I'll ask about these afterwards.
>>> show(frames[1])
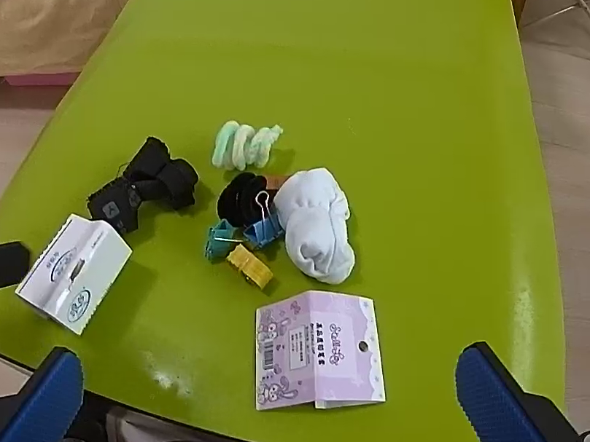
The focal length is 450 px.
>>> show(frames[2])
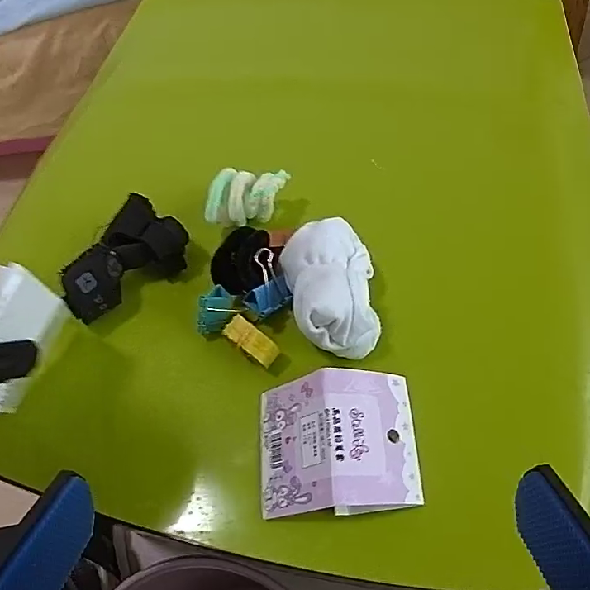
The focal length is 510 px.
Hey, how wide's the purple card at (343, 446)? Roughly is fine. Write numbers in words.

seven centimetres

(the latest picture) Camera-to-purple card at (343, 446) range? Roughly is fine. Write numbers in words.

twenty-one centimetres

